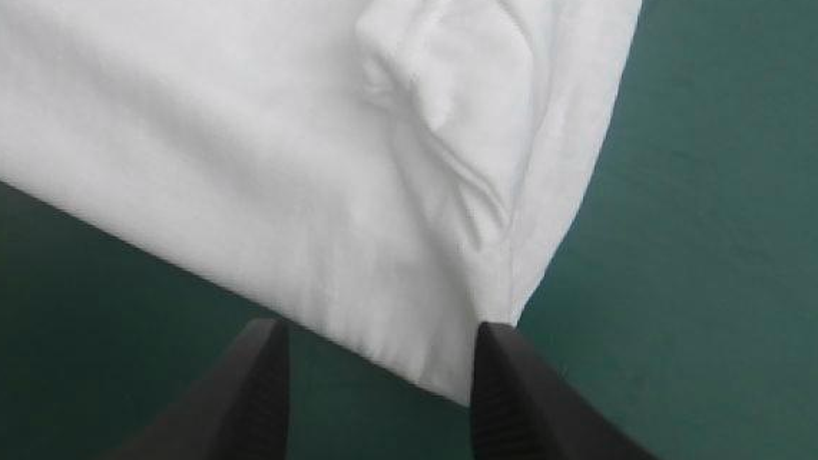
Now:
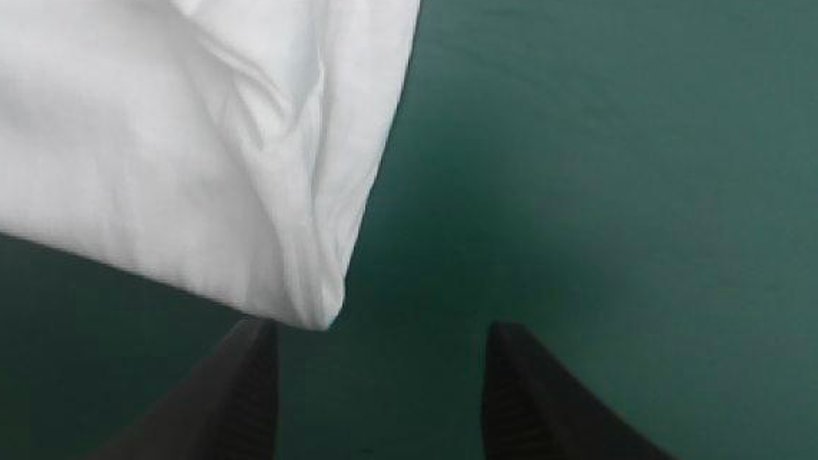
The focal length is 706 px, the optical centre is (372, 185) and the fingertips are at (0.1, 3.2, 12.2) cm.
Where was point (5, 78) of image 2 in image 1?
[245, 150]
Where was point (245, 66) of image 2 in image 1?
[477, 180]
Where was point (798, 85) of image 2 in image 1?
out of view
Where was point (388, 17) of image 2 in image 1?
[579, 146]
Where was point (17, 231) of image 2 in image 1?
[223, 281]
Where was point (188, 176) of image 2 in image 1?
[385, 257]
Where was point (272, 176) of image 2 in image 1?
[486, 276]
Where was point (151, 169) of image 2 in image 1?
[357, 247]
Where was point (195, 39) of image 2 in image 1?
[430, 148]
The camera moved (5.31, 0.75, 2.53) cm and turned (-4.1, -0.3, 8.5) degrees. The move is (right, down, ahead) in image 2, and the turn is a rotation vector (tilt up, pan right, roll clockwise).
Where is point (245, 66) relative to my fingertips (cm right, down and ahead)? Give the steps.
Same point in image 1: (477, 180)
Lens distortion: small
With the camera's turn undone = (477, 180) rotated by (4.1, 0.3, -8.5) degrees = (476, 114)
Parallax in x = 476 − 245 = 231 px
Pixels from centre = 476 − 372 = 104 px
Depth = (focal length × move right − pixels from centre × move ahead) / parallax = (706 × 5.31 − 104 × 2.53) / 231 = (3748.86 − 263.12) / 231 = 3485.74 / 231 = 15.1 cm
Right of the camera = (x − centre x) × depth / focal length = (245 − 372) × 15.1 / 706 = -2.7 cm
Down from the camera = (y − centre y) × depth / focal length = (66 − 185) × 15.1 / 706 = -2.5 cm
Offset = (right, down, depth) − fingertips = (-2.7, -2.5, 15.1) − (0.1, 3.2, 12.2) = (-2.8, -5.7, 2.9) cm
Between the fingers? no
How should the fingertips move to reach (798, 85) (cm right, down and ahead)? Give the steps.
Same point in image 1: out of view, so can't triangulate
Depth by eye ≈ 17.1 cm
Right of the camera = (x − centre x) × depth / focal length = (798 − 372) × 17.1 / 706 = 10.3 cm
Down from the camera = (y − centre y) × depth / focal length = (85 − 185) × 17.1 / 706 = -2.4 cm
Offset = (right, down, depth) − fingertips = (10.3, -2.4, 17.1) − (0.1, 3.2, 12.2) = (10.2, -5.6, 4.9) cm
Between the fingers? no
